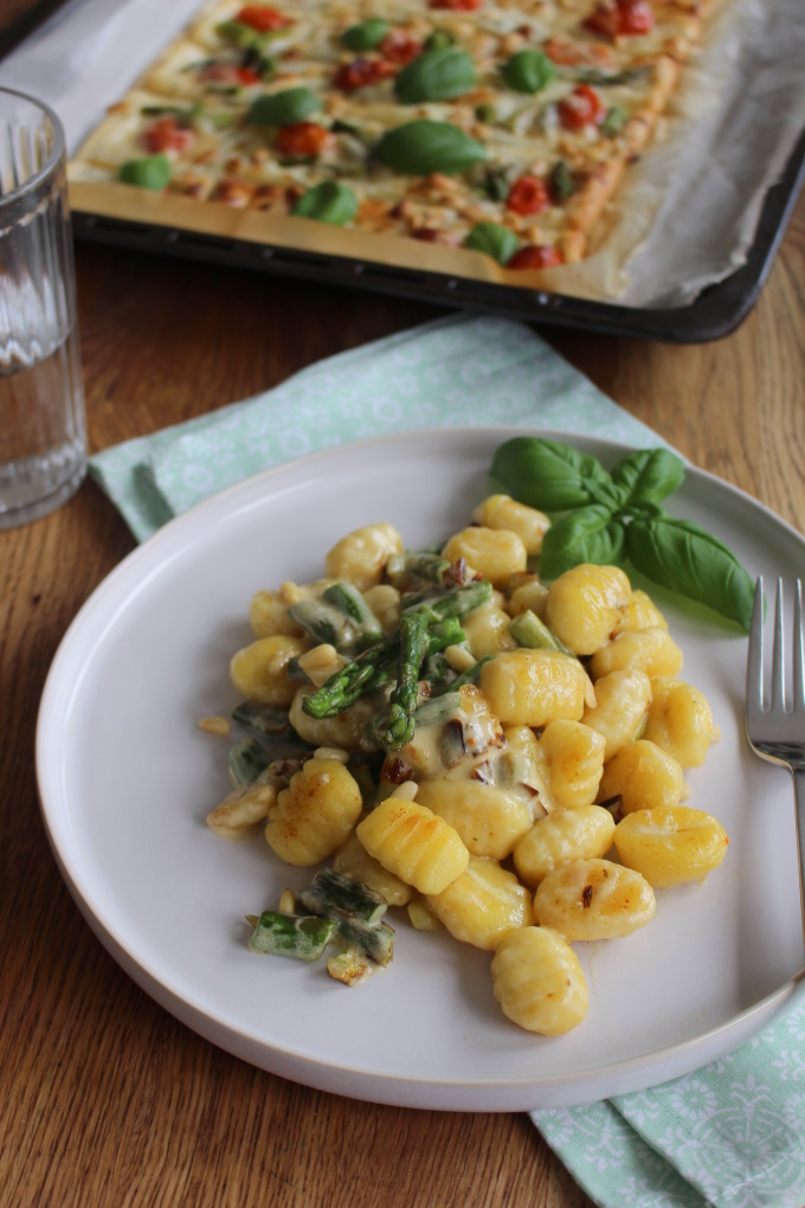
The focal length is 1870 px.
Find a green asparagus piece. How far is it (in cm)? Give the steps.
Location: (387, 650)
Edges: (308, 715), (487, 583)
Span in pixels = √((487 - 308)² + (715 - 583)²) = 222 px
Physical span ≈ 6.9 cm
Distance from the camera = focal length × physical span / span in pixels = 1870 × 6.9 / 222 = 58.1 cm
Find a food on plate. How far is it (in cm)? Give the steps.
Location: (467, 757)
Edges: (253, 602), (655, 901)
Span in pixels = √((655 - 253)² + (901 - 602)²) = 501 px
Physical span ≈ 15.0 cm
Distance from the camera = focal length × physical span / span in pixels = 1870 × 15.0 / 501 = 56.0 cm
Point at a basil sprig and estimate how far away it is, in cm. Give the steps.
Location: (622, 521)
Edges: (496, 450), (752, 596)
Span in pixels = √((752 - 496)² + (596 - 450)²) = 295 px
Physical span ≈ 10.3 cm
Distance from the camera = focal length × physical span / span in pixels = 1870 × 10.3 / 295 = 65.3 cm
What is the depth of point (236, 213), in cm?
87.0
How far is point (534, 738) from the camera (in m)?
0.56
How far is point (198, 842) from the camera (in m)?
0.57
